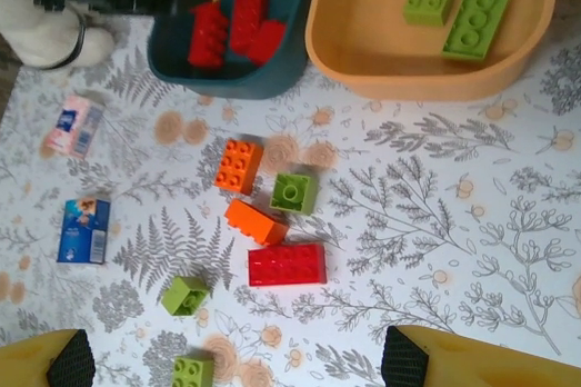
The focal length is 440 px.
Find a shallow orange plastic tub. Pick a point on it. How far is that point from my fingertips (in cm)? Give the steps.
Where the fingertips would meet: pixel (238, 347), depth ≈ 9.3 cm
Shallow orange plastic tub: pixel (361, 42), depth ≈ 38.9 cm
Ahead = object depth - fingertip depth = 38.9 - 9.3 = 29.6 cm
Right of the fingertips ≈ 11.4 cm
Down from the fingertips ≈ -16.1 cm
Total distance = sqrt(ahead^2 + right^2 + down^2) = sqrt(29.6^2 + 11.4^2 + (-16.1)^2) = 35.6 cm
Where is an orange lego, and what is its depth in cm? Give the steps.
Location: (243, 216)
Opposite edges: (228, 210), (282, 240)
Span in pixels = sqrt((282 - 228)^2 + (240 - 210)^2) = 62 px
True span ≈ 5.4 cm
Distance from the camera = focal length * true span / span in pixels = 440 * 5.4 / 62 = 38.3 cm
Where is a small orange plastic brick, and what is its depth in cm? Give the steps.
Location: (243, 155)
Opposite edges: (231, 190), (246, 142)
Span in pixels = sqrt((246 - 231)^2 + (190 - 142)^2) = 50 px
True span ≈ 4.7 cm
Distance from the camera = focal length * true span / span in pixels = 440 * 4.7 / 50 = 41.4 cm
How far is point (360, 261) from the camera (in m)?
0.35
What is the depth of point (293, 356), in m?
0.36
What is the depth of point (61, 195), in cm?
56.4
